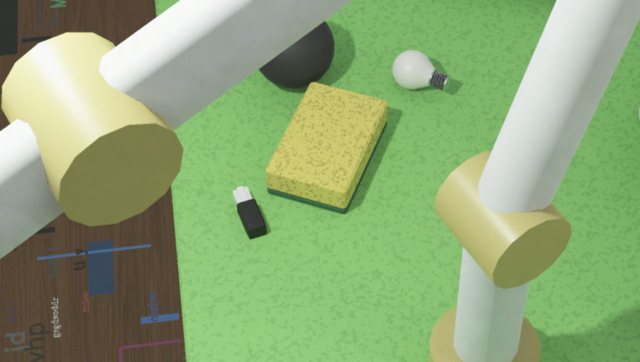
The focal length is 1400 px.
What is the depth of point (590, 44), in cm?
73.2
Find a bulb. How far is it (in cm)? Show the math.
Position in the image: (418, 72)
Opposite edges: (421, 86), (422, 53)
Apparent span = √((422 − 421)² + (86 − 53)²) = 33 px
Actual span ≈ 2.7 cm
Distance = focal length × actual span / apparent span = 1400 × 2.7 / 33 = 114.5 cm
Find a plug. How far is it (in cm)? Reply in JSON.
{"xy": [249, 213], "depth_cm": 105.1}
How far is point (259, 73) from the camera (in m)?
1.162
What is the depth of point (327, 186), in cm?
104.7
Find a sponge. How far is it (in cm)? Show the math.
Position in the image: (327, 148)
Opposite edges: (287, 128), (368, 165)
Apparent span = √((368 − 287)² + (165 − 128)²) = 89 px
Actual span ≈ 6.9 cm
Distance = focal length × actual span / apparent span = 1400 × 6.9 / 89 = 108.5 cm
